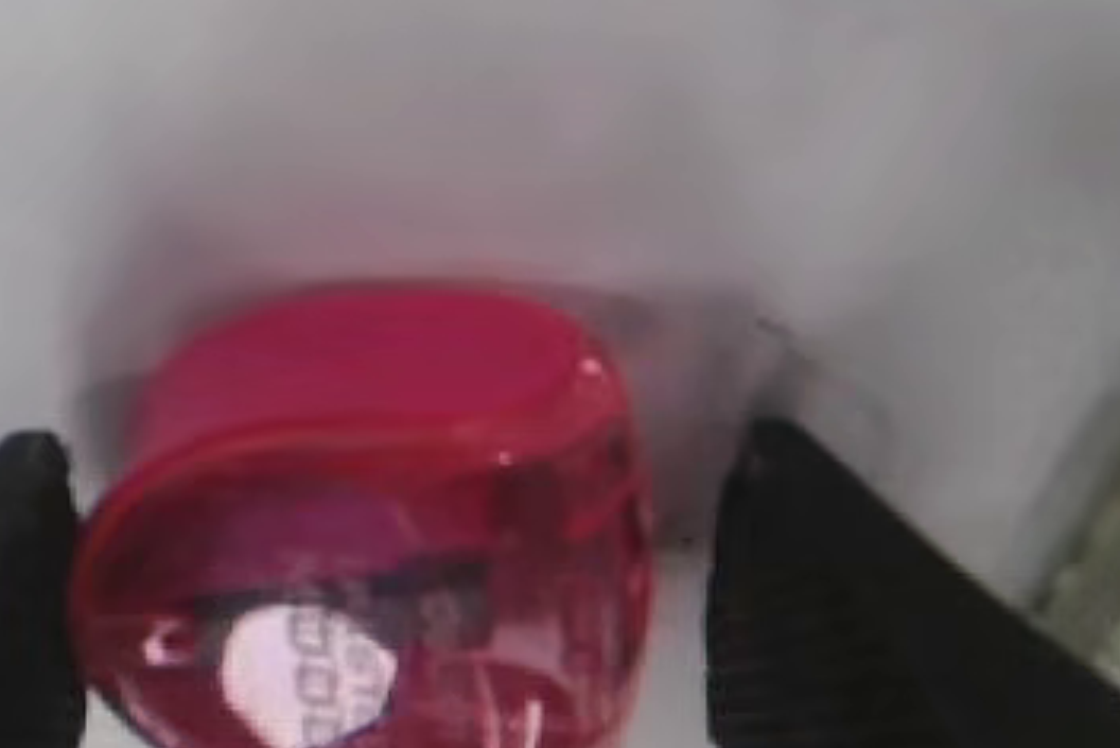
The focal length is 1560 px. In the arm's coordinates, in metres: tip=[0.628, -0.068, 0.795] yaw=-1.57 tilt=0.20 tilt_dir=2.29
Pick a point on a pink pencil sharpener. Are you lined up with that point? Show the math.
Pink pencil sharpener: pixel (370, 558)
Going straight down, the gripper lands at: (389, 476)
Gap right in the picture ≈ 0.000 m
Gap up in the picture ≈ 0.005 m (as if seen from straight overhead; perspective puts the point's pixel below the landing spot)
Picture right, in the arm's axes = (cos(yaw), sin(yaw)) = (cos(-1.57), sin(-1.57)) = (0.001, -1.000)
Picture up, in the arm's axes = (-sin(yaw), cos(yaw)) = (1.000, 0.001)
Move = gap right × picture right + gap up × picture up = 0.000 × (0.001, -1.000) + 0.005 × (1.000, 0.001) = (0.005, 0.000) m
Target = tip + move = (0.628, -0.068) + (0.005, 0.000) = (0.633, -0.068) m
Distance to move = √(0.005² + 0.000²) = 0.005 m
Lined up (within 0.02 m)? 0.005 < 0.02, so yes
